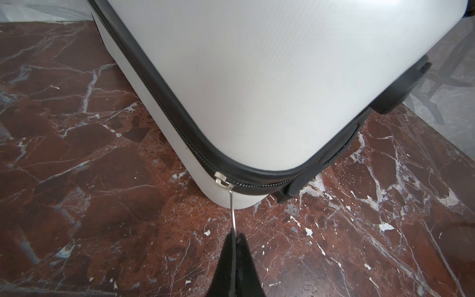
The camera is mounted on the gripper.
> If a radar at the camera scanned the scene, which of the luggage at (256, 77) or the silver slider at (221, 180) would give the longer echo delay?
the silver slider
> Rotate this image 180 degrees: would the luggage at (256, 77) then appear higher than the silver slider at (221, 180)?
no
